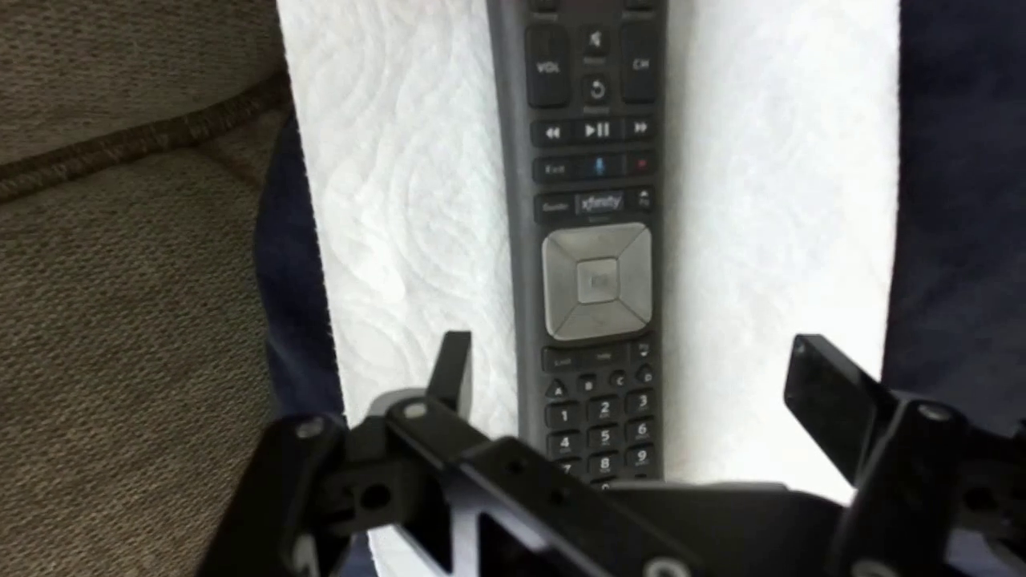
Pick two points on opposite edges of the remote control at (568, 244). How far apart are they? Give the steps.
Real span ≈ 4.5 cm
Endpoints: (511, 244), (661, 244)
Span in pixels = 661 - 511 = 150 px
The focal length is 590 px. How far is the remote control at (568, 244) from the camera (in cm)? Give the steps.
Distance from the camera = focal length × real span / span in pixels = 590 × 4.5 / 150 = 17.7 cm
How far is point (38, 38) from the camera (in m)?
0.185
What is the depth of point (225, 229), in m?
0.251
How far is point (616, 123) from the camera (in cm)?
16.3
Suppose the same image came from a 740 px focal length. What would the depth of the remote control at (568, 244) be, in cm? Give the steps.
Distance from the camera = focal length × real span / span in pixels = 740 × 4.5 / 150 = 22.2 cm
